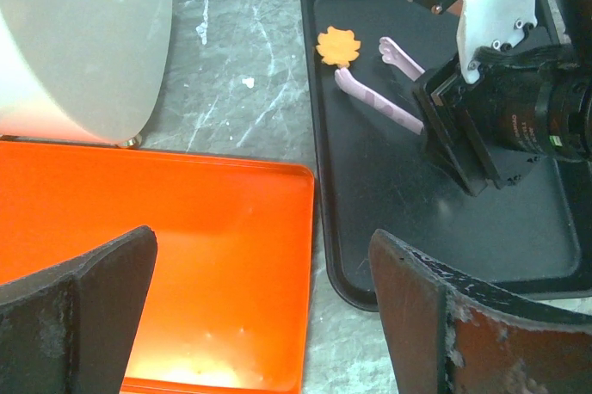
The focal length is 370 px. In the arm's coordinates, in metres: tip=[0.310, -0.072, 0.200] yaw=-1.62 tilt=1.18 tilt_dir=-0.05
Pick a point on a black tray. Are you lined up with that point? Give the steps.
Black tray: pixel (428, 213)
Spot straight below the gripper: (269, 270)
Gap right in the image ≈ 0.144 m
Gap up in the image ≈ 0.051 m
Image right, in the arm's axes = (cos(yaw), sin(yaw)) = (cos(-1.62), sin(-1.62)) = (-0.049, -0.999)
Image up, in the arm's axes = (-sin(yaw), cos(yaw)) = (0.999, -0.049)
Move = gap right · image right + gap up · image up = 0.144 · (-0.049, -0.999) + 0.051 · (0.999, -0.049) = (0.044, -0.146) m
Target = tip + move = (0.310, -0.072) + (0.044, -0.146) = (0.354, -0.218) m
Length of the move = √(0.044² + (-0.146)²) = 0.152 m
Lined up (within 0.02 m)? 0.152 ≥ 0.02, so no
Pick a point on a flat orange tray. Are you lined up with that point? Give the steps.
Flat orange tray: pixel (209, 248)
Spot straight below the gripper: (269, 270)
Gap right in the image ≈ -0.054 m
Gap up in the image ≈ 0.019 m
Image right, in the arm's axes = (cos(yaw), sin(yaw)) = (cos(-1.62), sin(-1.62)) = (-0.049, -0.999)
Image up, in the arm's axes = (-sin(yaw), cos(yaw)) = (0.999, -0.049)
Move = gap right · image right + gap up · image up = -0.054 · (-0.049, -0.999) + 0.019 · (0.999, -0.049) = (0.022, 0.053) m
Target = tip + move = (0.310, -0.072) + (0.022, 0.053) = (0.332, -0.019) m
Length of the move = √(0.022² + 0.053²) = 0.057 m
Lined up (within 0.02 m)? 0.057 ≥ 0.02, so no
